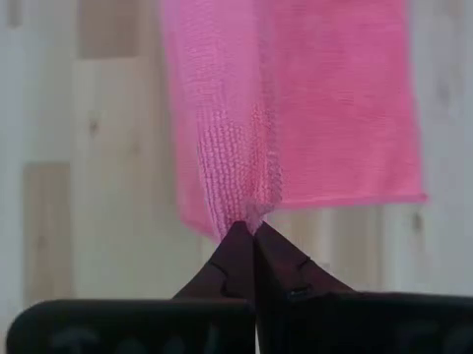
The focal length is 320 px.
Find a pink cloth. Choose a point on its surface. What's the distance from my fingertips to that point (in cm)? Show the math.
Where the fingertips would meet: pixel (243, 233), depth ≈ 10.9 cm
Pink cloth: pixel (296, 126), depth ≈ 21.5 cm
Ahead = object depth - fingertip depth = 21.5 - 10.9 = 10.6 cm
Right of the fingertips ≈ 4.5 cm
Down from the fingertips ≈ -5.4 cm
Straight-line distance = √(ahead² + right² + down²) = √(10.6² + 4.5² + (-5.4)²) = 12.7 cm
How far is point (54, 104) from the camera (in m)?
0.231
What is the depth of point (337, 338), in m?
0.043
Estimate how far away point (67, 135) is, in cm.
23.1
